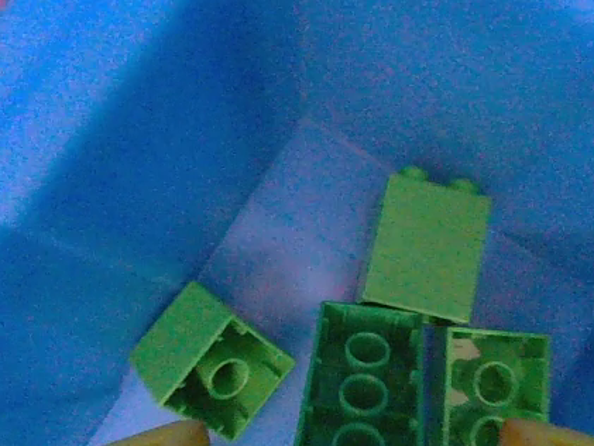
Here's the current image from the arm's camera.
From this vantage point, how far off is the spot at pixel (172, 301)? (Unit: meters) 0.177 m.
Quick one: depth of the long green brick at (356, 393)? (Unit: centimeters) 14.5 cm.
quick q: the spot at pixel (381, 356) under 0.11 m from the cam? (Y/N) N.
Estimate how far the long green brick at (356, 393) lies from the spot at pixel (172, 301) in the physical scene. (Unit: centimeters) 6.7 cm.
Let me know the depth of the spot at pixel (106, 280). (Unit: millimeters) 124 mm.
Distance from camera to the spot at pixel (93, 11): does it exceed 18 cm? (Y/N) N.
